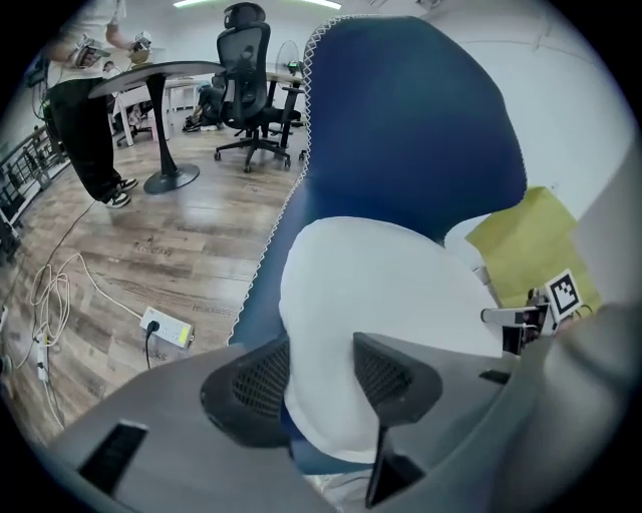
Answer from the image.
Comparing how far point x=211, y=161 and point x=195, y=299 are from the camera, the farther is point x=211, y=161.
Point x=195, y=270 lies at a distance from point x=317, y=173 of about sixty-four centimetres.
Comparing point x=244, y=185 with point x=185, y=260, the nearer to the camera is point x=185, y=260.
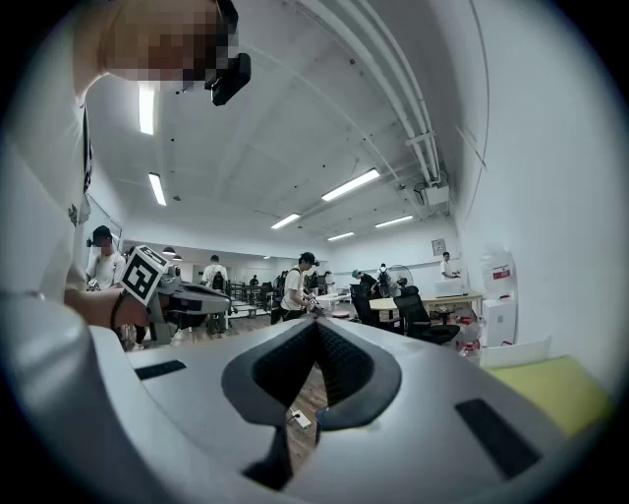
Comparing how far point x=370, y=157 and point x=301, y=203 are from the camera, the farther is point x=301, y=203.
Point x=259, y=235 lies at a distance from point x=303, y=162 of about three hundred fifty-two centimetres.
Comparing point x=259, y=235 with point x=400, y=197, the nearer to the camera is point x=400, y=197.
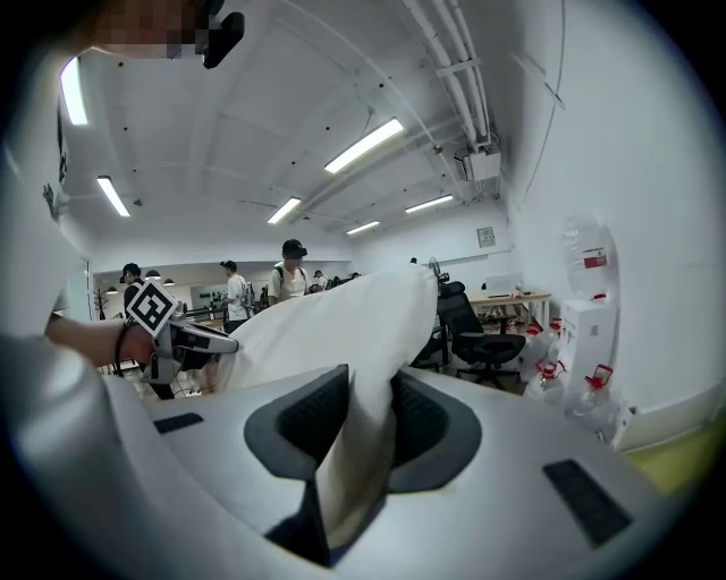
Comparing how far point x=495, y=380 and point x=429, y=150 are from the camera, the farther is point x=429, y=150.
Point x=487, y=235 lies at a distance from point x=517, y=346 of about four hundred seventy-four centimetres.
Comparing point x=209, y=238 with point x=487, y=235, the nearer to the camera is point x=209, y=238.
